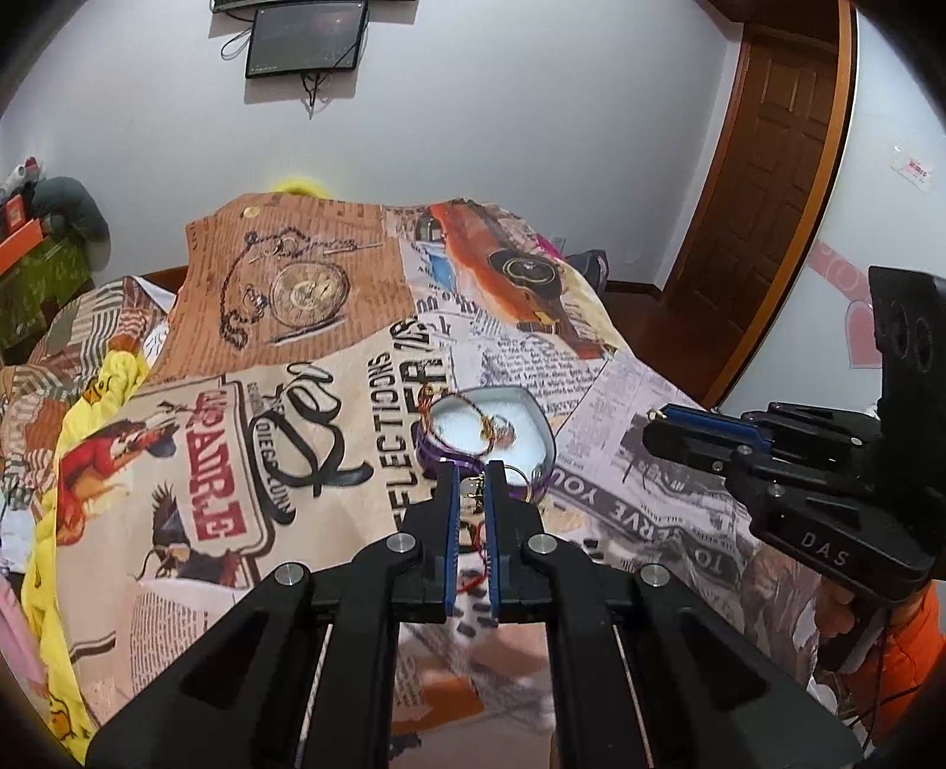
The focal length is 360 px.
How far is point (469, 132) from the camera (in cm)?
120.0
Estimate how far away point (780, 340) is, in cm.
88.9
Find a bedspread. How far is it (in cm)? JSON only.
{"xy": [266, 354], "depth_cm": 43.5}
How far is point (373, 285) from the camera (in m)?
0.514
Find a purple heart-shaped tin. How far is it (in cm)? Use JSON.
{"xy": [535, 438], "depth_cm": 27.2}
